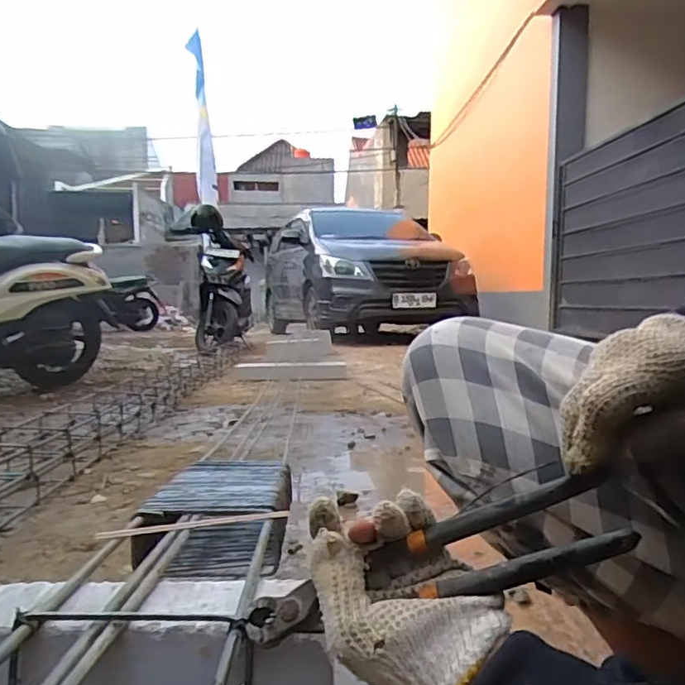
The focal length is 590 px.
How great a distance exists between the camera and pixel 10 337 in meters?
2.62

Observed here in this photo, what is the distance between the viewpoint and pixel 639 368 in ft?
1.06

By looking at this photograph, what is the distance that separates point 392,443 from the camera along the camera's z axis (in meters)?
1.71

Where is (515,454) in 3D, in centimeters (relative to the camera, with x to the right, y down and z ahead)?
(12.4, 8.1, 41.7)

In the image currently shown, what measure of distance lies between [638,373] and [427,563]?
0.542 feet

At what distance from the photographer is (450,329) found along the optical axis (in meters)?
0.48

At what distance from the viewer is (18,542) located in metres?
0.99

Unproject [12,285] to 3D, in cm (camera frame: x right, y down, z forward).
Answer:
(-140.9, -23.7, 259.4)

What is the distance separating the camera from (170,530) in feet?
1.75

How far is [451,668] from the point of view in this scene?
0.942ft

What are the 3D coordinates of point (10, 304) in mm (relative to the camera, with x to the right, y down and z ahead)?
(-1400, -157, 2553)

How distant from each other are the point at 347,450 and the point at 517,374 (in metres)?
1.24

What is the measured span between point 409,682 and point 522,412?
0.673 ft

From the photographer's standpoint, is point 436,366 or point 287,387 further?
point 287,387

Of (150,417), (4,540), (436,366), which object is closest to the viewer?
(436,366)

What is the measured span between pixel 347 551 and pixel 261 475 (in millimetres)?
431

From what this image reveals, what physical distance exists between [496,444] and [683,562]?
0.14 m

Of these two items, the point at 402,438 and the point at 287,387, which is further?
the point at 287,387

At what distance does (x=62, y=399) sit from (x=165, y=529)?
2435mm

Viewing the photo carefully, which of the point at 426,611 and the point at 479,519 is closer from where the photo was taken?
the point at 426,611

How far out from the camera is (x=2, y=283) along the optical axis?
2.56 meters

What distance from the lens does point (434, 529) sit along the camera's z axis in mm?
346

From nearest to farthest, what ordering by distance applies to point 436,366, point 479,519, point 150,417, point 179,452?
point 479,519 < point 436,366 < point 179,452 < point 150,417
